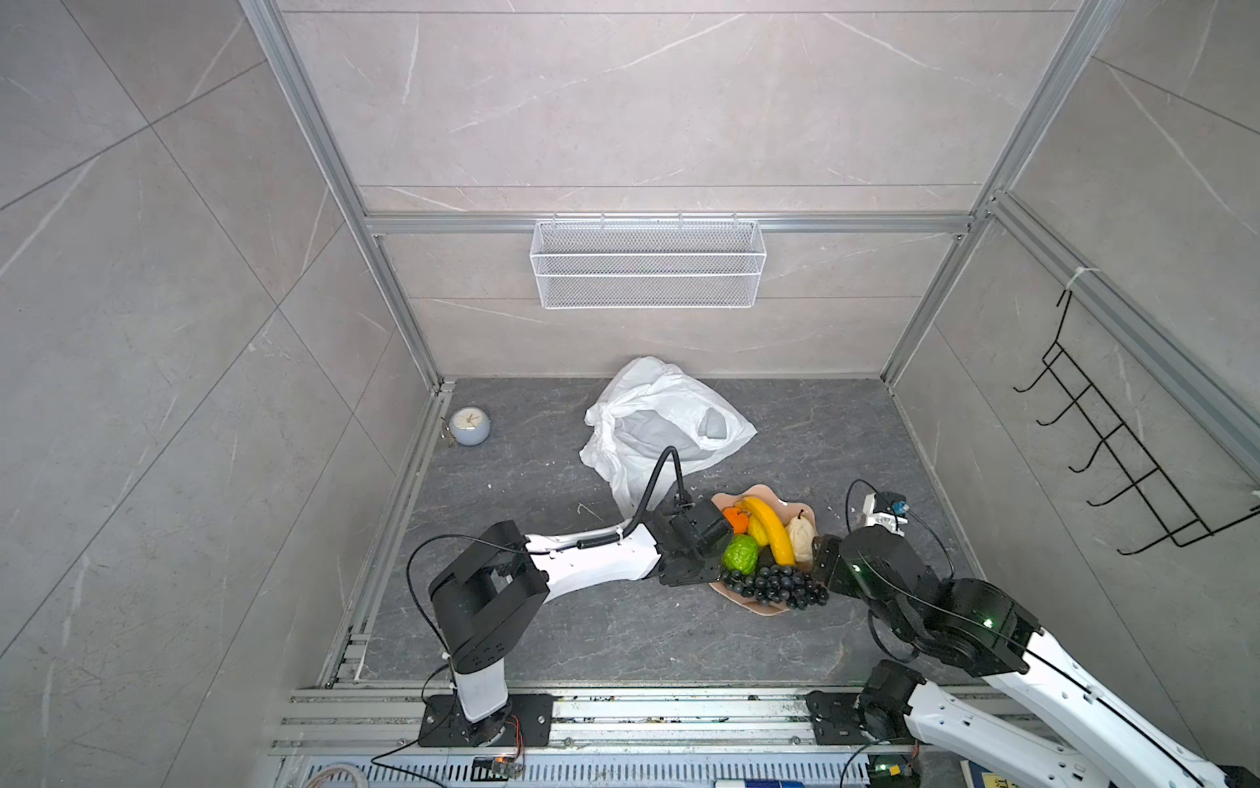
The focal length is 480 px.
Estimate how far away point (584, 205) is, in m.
0.919
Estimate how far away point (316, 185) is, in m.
0.838
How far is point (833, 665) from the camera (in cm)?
80.4
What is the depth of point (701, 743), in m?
0.740
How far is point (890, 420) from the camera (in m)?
1.161
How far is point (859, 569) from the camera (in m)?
0.525
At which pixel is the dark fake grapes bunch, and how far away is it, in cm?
(791, 588), 79.1 cm
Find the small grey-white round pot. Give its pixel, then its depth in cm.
(469, 425), 108.1 cm
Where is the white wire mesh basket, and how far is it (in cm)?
(727, 270), 89.6 cm
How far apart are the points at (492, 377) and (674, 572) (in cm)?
79.5
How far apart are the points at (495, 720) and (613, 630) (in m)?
0.247
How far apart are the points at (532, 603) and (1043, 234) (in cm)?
95.4
